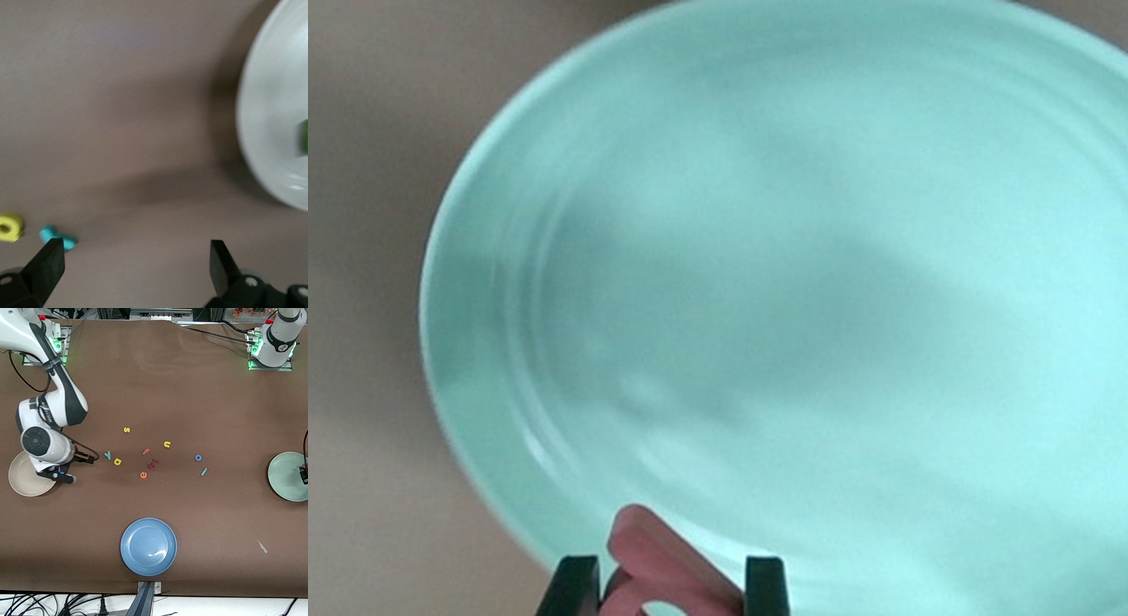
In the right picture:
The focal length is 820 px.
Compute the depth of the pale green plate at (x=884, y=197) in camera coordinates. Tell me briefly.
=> Close to 18.4 cm.
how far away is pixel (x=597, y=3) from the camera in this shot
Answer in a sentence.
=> The depth is 17.4 cm.
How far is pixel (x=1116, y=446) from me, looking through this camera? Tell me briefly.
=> About 20.6 cm from the camera.
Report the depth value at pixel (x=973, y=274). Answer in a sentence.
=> It's roughly 19.1 cm from the lens.
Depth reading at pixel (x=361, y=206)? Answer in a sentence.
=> It's roughly 21.3 cm from the lens.
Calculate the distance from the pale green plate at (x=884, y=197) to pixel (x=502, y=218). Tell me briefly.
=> Close to 8.7 cm.
